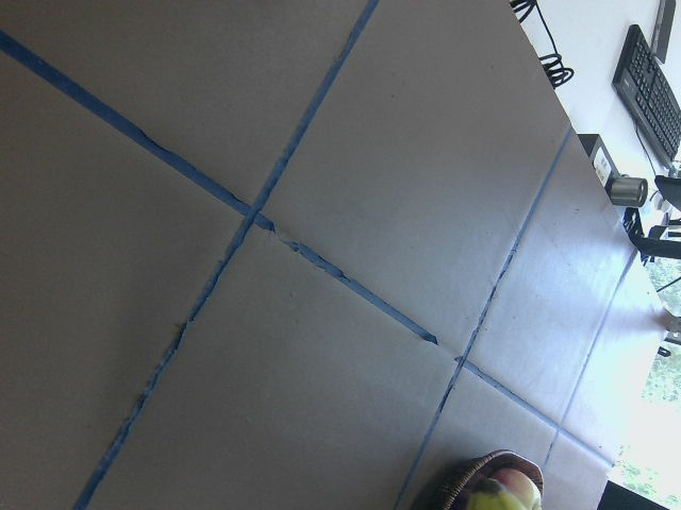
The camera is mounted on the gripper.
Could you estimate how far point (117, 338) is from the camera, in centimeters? 36.8 centimeters
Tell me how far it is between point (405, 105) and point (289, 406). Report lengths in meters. 0.331 meters
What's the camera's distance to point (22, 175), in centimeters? 31.2 centimeters
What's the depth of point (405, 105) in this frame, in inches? 20.5 inches
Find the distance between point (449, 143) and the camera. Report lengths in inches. 22.7 inches
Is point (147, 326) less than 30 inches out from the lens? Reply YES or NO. YES
